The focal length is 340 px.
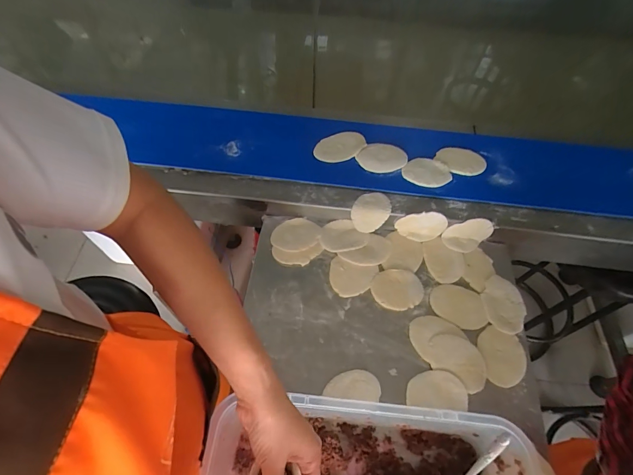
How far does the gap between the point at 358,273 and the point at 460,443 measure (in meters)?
0.300

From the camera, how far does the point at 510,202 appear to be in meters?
0.660

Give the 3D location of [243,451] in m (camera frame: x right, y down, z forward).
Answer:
(-0.103, 0.304, 0.486)

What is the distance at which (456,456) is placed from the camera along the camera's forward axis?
1.615 feet

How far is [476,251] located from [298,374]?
0.399 m

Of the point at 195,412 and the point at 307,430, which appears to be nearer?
the point at 307,430

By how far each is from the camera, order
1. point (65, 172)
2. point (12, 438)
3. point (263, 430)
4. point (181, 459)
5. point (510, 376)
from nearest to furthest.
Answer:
point (12, 438)
point (65, 172)
point (263, 430)
point (181, 459)
point (510, 376)

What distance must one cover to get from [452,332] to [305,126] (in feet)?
1.631

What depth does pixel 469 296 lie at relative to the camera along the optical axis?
61.4 cm

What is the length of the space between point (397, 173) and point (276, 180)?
0.243 m

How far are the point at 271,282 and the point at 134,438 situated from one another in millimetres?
424

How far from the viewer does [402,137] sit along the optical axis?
2.358 feet

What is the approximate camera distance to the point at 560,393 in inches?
44.41

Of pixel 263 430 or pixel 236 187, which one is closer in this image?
pixel 263 430

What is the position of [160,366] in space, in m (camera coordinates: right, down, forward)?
(-0.110, 0.092, 0.243)

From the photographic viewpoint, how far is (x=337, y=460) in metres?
0.468

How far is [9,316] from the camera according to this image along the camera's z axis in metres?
0.161

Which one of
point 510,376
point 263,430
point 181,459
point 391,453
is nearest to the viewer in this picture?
point 263,430

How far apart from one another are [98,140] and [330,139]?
1.711 feet

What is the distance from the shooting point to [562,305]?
878mm

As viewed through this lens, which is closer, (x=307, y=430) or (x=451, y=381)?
(x=307, y=430)

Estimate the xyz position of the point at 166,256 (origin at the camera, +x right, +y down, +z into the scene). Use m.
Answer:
(-0.133, 0.017, 0.304)

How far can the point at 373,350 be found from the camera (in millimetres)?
574
